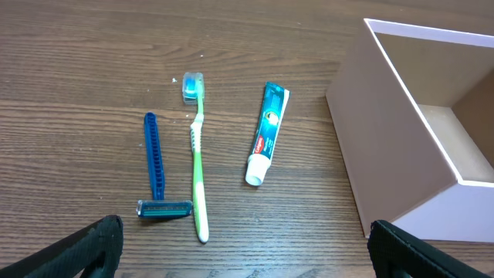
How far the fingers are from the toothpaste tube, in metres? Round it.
0.16 meters
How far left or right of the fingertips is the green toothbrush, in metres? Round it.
0.05 meters to the left
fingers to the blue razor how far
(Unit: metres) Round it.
0.15 meters
